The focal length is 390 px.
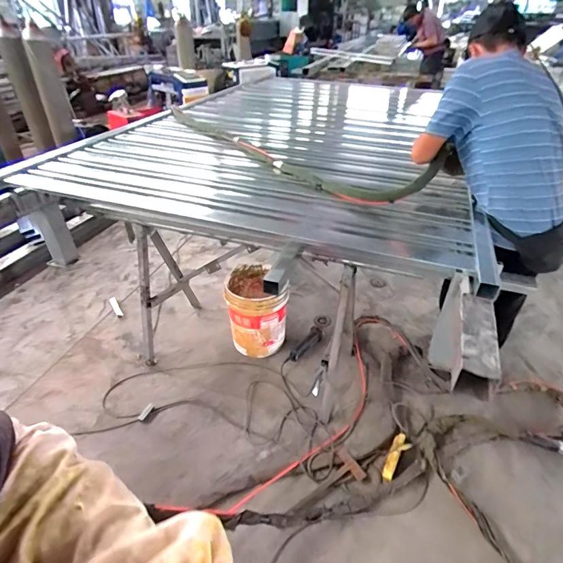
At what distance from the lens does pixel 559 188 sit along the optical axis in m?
1.25

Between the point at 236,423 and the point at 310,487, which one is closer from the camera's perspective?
the point at 310,487

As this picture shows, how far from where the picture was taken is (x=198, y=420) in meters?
1.65

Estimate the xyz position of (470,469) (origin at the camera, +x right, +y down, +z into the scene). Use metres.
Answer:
(0.701, 0.699, 1.456)

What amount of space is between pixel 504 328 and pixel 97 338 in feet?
6.59

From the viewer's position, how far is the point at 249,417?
168.7 centimetres

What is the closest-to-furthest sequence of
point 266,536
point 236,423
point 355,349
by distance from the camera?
1. point 266,536
2. point 236,423
3. point 355,349

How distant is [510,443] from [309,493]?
2.727ft

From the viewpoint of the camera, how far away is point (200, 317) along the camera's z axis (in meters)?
2.23

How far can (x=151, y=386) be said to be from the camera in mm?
1815

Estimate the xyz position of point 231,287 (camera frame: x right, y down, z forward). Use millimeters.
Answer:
(-252, 29, 1975)

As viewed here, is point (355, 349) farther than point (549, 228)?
Yes

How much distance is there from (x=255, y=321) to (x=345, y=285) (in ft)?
1.78

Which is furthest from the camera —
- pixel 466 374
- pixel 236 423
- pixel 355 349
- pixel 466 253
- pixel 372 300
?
pixel 372 300

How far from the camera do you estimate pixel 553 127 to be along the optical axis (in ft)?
4.00

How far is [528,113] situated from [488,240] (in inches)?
16.43

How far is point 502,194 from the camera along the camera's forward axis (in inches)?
49.70

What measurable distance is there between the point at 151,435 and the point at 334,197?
1.22m

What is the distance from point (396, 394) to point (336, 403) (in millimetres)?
274

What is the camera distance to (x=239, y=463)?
4.905 ft

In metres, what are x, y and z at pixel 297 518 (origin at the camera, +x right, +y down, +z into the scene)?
(0.052, 0.776, 1.283)

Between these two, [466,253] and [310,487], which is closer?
[466,253]

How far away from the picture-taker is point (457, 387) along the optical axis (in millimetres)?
864
